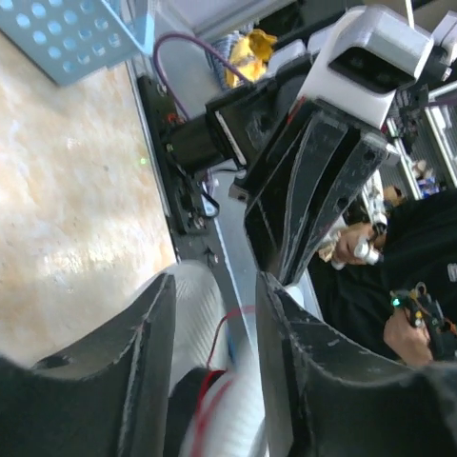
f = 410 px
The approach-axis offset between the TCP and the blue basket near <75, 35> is 8.9 in.
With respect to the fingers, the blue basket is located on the left.
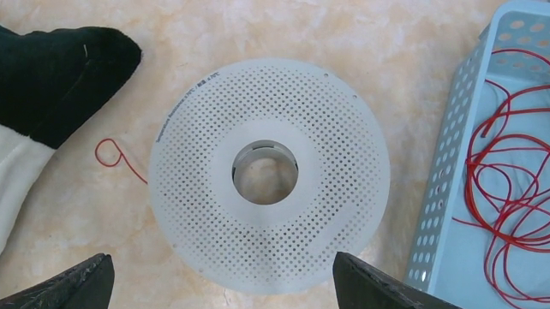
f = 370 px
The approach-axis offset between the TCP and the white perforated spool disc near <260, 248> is 3.5 in.
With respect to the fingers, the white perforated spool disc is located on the right.
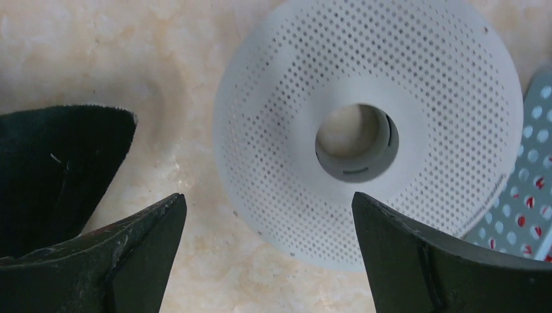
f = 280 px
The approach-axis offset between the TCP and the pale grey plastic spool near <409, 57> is 2.9 in.
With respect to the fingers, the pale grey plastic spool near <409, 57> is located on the right.
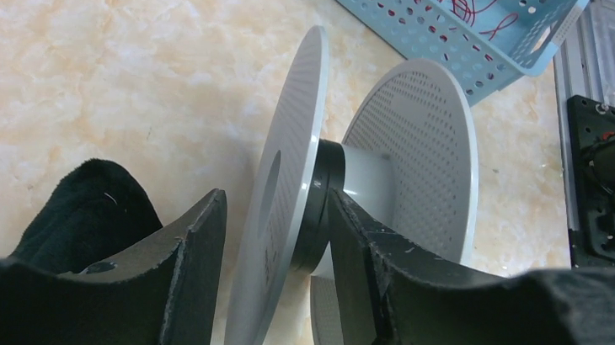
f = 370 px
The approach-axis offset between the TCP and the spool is 1.5 in.
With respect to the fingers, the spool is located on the right.
